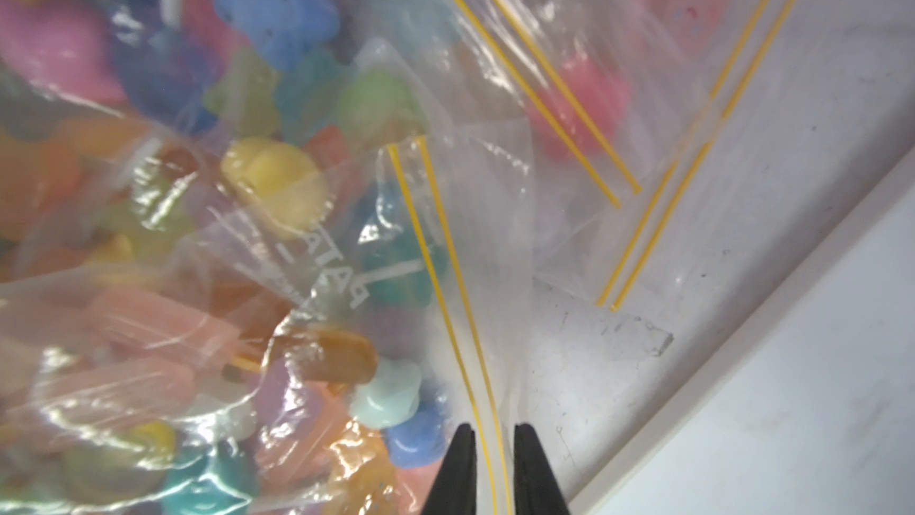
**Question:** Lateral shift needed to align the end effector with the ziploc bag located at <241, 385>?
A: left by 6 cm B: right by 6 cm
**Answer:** A

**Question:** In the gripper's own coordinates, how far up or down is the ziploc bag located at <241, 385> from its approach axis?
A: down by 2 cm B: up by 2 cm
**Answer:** B

